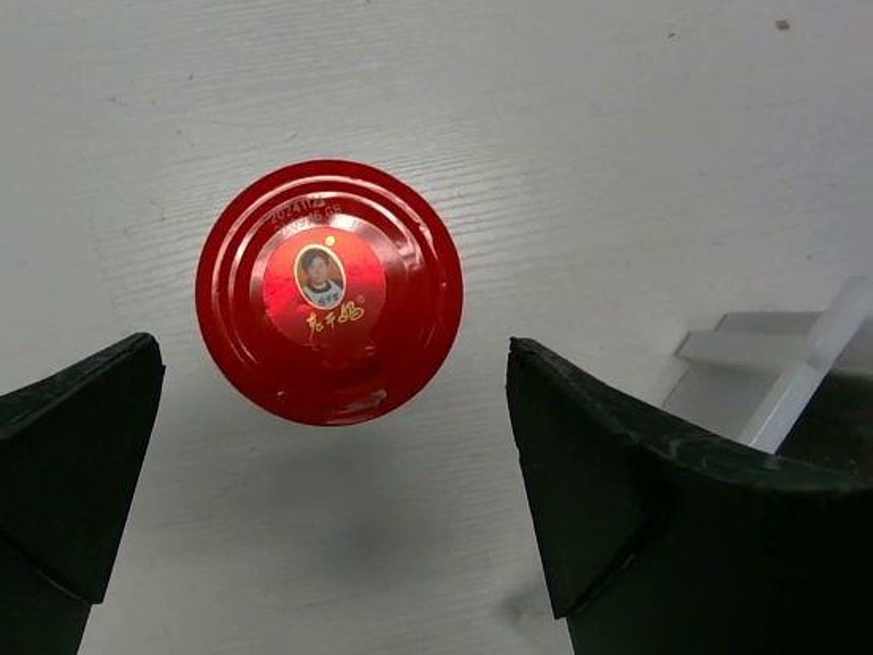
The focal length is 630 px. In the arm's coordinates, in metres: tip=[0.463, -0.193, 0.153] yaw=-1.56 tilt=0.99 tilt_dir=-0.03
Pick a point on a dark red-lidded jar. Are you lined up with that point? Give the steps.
Dark red-lidded jar: at (330, 283)
Where the gripper would land, going straight down: (330, 350)
Error right in the picture ≈ 0.000 m
Error up in the picture ≈ 0.016 m
Picture right, in the arm's axes = (cos(yaw), sin(yaw)) = (cos(-1.56), sin(-1.56)) = (0.011, -1.000)
Picture up, in the arm's axes = (-sin(yaw), cos(yaw)) = (1.000, 0.011)
Move = error right * picture right + error up * picture up = 0.000 * (0.011, -1.000) + 0.016 * (1.000, 0.011) = (0.016, 0.000) m
New position = tip + move = (0.463, -0.193) + (0.016, 0.000) = (0.479, -0.193) m
Distance to move = sqrt(0.016^2 + 0.000^2) = 0.016 m
Lined up (within 0.02 m)? 0.016 < 0.02, so yes
